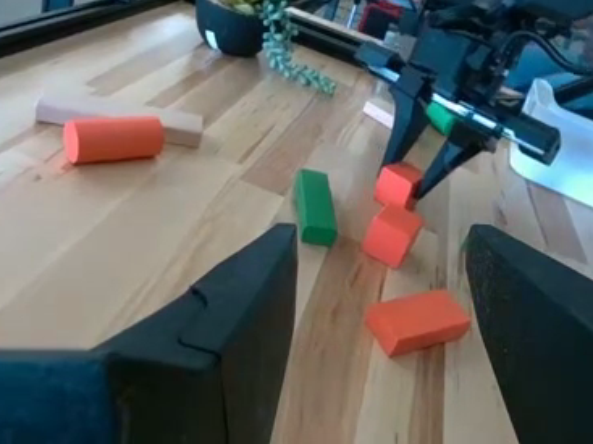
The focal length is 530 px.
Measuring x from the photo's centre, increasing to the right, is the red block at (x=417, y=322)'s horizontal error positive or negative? positive
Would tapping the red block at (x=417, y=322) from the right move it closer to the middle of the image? yes
